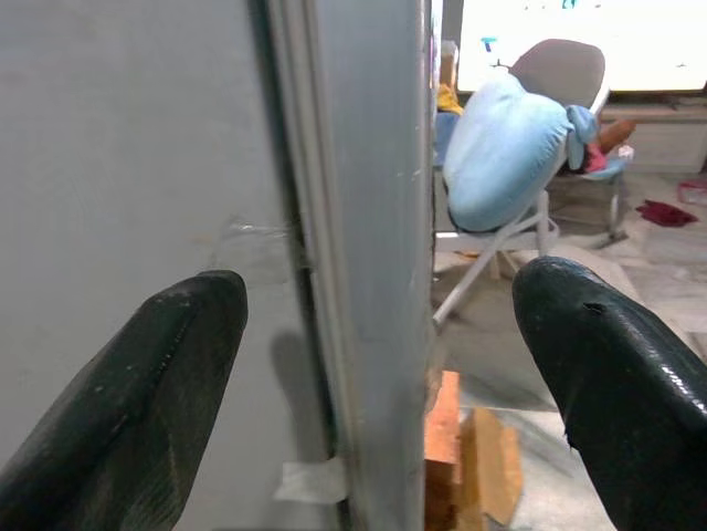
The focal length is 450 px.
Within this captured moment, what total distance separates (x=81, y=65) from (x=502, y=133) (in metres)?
0.869

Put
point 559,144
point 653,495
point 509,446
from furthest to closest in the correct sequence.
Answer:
point 509,446
point 559,144
point 653,495

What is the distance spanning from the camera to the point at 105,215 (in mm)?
133

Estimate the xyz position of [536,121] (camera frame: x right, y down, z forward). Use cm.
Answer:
(32.5, -26.0, 81.3)

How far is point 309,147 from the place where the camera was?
120 mm

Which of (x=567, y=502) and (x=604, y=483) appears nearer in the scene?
(x=604, y=483)

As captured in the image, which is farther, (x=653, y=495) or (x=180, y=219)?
(x=180, y=219)

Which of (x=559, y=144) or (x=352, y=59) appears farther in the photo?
(x=559, y=144)

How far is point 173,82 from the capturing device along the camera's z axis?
0.113m

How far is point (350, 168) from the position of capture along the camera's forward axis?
0.122 meters

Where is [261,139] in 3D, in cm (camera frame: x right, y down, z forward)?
(-2.7, -3.5, 12.5)

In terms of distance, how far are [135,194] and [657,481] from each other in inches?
5.26

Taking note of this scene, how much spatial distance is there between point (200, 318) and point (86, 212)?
0.271 feet

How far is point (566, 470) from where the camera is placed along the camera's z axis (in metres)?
0.890

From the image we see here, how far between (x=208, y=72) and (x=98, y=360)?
8.1 centimetres

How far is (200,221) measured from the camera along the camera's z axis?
0.132 m

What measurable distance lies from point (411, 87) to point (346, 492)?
0.590 feet

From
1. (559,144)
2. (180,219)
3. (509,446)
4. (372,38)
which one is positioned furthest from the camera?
(509,446)

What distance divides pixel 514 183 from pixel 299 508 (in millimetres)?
728

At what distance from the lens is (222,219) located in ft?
0.437

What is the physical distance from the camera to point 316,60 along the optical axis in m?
0.107

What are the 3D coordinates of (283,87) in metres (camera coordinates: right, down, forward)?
(-0.019, -0.045, 0.115)

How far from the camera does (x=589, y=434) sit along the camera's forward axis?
0.238 feet
